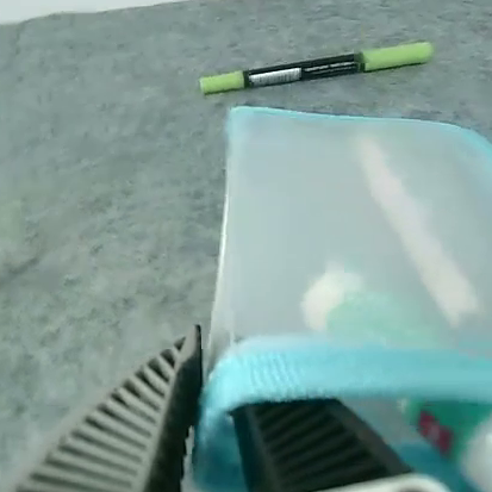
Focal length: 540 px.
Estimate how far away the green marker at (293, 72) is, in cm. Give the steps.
True span ≈ 14.2 cm
Edge pixels: (200, 88), (433, 50)
Apparent span = √((433 − 200)² + (88 − 50)²) = 236 px
Distance = focal length × true span ÷ apparent span = 540 × 14.2 ÷ 236 = 32.5 cm
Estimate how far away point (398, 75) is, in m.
0.326
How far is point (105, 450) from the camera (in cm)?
8.6
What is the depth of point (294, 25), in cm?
37.2
